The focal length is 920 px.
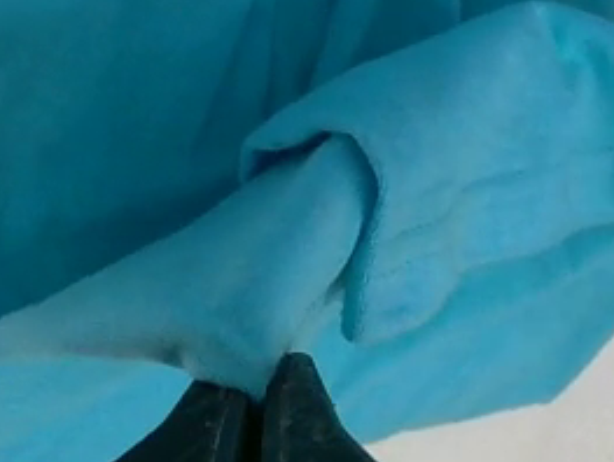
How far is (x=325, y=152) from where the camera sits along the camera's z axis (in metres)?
0.171

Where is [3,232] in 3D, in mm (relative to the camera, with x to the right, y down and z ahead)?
(-67, 0, 201)

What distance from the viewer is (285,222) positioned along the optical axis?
0.520 ft

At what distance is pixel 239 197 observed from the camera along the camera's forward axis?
0.179 m

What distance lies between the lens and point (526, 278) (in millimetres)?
261

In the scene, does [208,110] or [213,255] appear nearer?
[213,255]

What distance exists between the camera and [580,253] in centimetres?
26.1

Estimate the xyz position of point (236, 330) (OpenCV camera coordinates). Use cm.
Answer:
(-1.1, 1.5, 14.0)

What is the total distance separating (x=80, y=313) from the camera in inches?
6.57

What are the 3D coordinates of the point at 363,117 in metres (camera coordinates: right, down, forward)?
(0.010, -0.021, 0.168)

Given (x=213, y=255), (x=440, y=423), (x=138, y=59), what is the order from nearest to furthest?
(x=213, y=255)
(x=138, y=59)
(x=440, y=423)

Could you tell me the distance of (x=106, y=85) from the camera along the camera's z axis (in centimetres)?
19.5

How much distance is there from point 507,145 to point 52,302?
94 mm

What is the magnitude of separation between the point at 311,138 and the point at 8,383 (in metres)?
0.085

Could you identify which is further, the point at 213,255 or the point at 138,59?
the point at 138,59

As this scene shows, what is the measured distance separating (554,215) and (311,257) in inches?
2.69

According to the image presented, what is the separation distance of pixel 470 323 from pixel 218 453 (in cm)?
17.8

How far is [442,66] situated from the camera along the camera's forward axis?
17.7cm

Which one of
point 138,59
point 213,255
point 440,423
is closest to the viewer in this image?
point 213,255

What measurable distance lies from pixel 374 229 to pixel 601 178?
0.060 meters

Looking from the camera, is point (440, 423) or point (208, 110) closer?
point (208, 110)

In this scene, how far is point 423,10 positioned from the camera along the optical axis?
211mm
